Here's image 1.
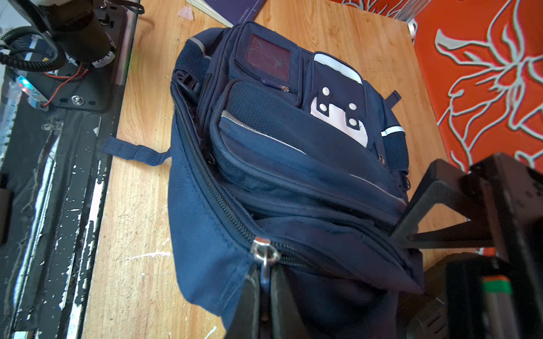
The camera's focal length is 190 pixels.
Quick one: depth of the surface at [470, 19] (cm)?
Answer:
~46.5 cm
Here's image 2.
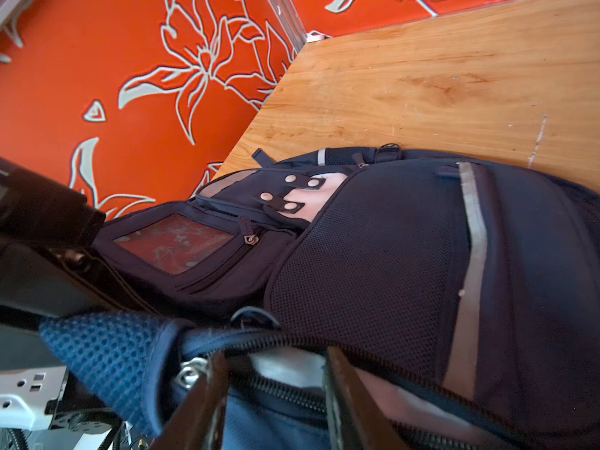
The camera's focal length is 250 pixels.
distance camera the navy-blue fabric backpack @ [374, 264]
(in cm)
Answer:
~17.8 cm
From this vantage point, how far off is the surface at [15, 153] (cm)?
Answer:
~40.8 cm
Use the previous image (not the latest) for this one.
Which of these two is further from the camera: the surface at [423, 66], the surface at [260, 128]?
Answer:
the surface at [423, 66]
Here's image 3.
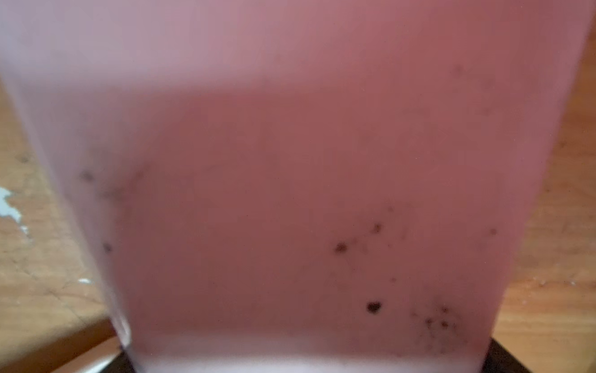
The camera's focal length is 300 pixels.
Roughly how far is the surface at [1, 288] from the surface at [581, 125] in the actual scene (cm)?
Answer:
~18.3 cm
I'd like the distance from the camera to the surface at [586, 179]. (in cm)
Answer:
~8.5 cm
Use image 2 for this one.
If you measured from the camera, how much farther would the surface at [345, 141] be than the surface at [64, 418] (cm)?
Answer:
~17.3 cm
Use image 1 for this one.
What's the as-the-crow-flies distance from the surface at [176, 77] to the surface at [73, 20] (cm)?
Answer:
~16.7 cm
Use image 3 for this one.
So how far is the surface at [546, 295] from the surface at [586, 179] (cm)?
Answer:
~4.5 cm
